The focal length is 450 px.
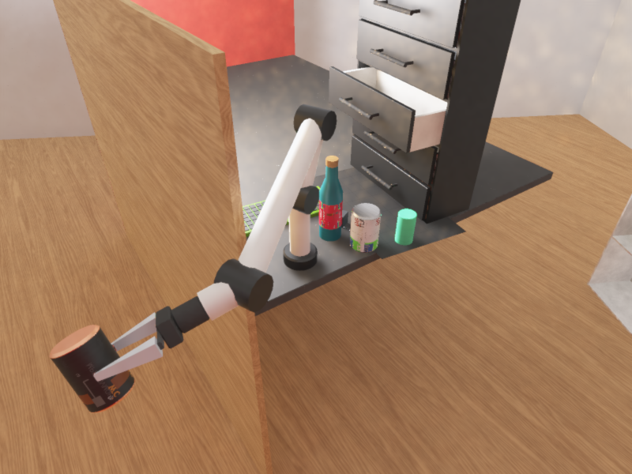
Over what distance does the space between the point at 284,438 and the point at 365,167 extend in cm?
101.7

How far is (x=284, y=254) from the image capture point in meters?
1.112

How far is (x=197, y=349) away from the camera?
1.803m

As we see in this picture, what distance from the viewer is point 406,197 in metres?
1.304

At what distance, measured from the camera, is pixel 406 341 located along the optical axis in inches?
78.76

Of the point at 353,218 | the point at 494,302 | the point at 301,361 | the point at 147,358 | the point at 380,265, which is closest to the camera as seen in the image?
the point at 147,358

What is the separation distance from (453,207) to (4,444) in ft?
5.764

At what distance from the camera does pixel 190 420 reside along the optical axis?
5.567ft

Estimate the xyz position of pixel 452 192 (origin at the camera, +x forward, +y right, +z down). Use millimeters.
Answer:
(1253, 378, -124)

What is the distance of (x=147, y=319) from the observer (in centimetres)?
74.1

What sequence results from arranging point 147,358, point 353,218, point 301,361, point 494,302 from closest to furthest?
point 147,358 → point 353,218 → point 301,361 → point 494,302

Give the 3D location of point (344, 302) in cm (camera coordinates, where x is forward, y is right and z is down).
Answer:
(219.3, 13.6, 31.7)

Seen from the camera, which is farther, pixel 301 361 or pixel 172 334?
pixel 301 361

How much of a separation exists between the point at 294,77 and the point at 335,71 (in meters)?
1.078

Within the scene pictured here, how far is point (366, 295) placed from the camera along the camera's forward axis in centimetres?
222.8

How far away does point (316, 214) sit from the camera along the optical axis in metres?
1.296

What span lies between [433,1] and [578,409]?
62.57 inches

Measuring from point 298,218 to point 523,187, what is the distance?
2.721ft

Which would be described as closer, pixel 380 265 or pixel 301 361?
pixel 301 361

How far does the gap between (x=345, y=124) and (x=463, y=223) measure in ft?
4.074

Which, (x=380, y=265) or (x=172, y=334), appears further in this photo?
(x=380, y=265)

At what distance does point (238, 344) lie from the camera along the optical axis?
1154mm

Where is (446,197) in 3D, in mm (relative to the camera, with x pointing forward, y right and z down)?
(1254, 364, -109)
